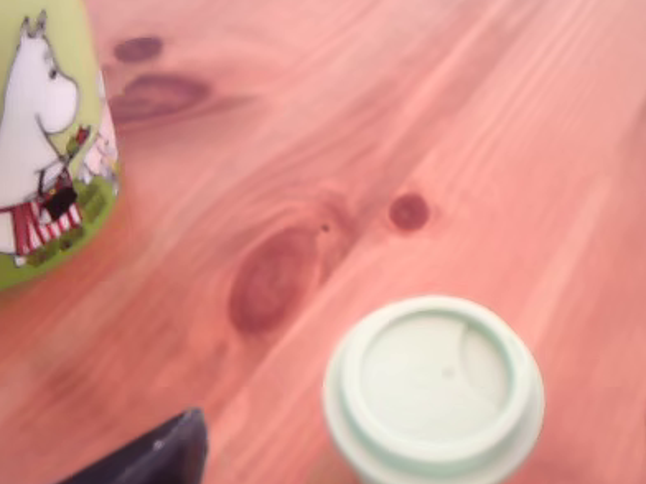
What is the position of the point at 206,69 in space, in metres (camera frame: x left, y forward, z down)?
(0.036, 0.238, -0.054)

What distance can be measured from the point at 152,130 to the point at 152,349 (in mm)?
75

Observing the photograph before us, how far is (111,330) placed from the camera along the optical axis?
0.177m

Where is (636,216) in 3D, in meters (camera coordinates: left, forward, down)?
(-0.084, 0.193, -0.007)

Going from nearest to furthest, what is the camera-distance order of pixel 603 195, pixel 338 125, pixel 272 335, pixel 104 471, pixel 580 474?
pixel 104 471
pixel 580 474
pixel 272 335
pixel 603 195
pixel 338 125

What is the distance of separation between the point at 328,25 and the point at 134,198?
0.094 m

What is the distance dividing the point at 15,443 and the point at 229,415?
4.3cm

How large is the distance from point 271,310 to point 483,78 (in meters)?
0.107

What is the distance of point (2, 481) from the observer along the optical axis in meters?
0.154

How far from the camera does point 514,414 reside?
0.112 meters

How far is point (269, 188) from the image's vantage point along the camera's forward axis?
204 millimetres

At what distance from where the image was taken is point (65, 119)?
167 millimetres

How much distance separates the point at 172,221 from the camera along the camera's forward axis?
0.197 metres

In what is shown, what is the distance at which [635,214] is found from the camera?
19.4 centimetres

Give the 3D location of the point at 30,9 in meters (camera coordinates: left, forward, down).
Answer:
(0.054, 0.147, -0.043)

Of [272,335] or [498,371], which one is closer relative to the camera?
[498,371]

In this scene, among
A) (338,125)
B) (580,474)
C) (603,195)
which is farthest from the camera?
(338,125)

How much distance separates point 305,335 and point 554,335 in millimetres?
58

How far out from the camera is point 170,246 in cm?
19.2

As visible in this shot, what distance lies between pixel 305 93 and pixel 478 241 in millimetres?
75

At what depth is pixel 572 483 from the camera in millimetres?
148

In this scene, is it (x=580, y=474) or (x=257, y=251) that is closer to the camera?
(x=580, y=474)

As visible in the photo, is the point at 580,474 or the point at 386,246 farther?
the point at 386,246
